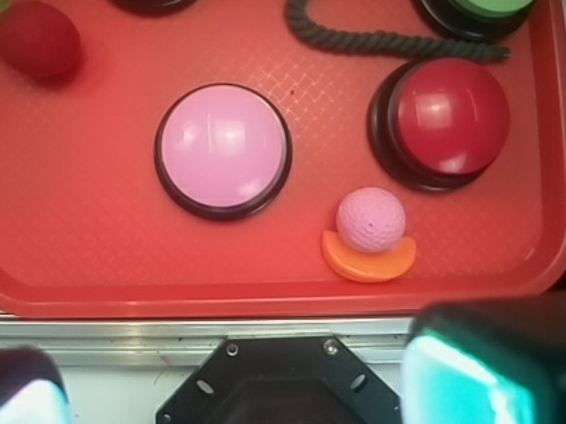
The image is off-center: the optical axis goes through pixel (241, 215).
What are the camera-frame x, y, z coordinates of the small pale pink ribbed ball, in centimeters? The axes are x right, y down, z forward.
(7.4, 0.3, 25.3)

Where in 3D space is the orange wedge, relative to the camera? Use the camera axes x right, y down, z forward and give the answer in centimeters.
(7.7, 2.7, 27.2)

